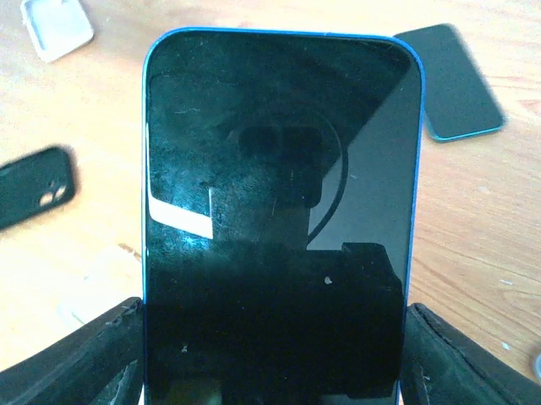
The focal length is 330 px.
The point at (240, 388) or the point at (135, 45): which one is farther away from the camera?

the point at (135, 45)

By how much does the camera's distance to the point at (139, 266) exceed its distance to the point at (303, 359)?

22 cm

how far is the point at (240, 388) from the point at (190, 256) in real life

4 cm

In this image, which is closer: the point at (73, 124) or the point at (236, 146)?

the point at (236, 146)

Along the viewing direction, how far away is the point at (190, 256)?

8 cm

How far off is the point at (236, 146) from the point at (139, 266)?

26 cm

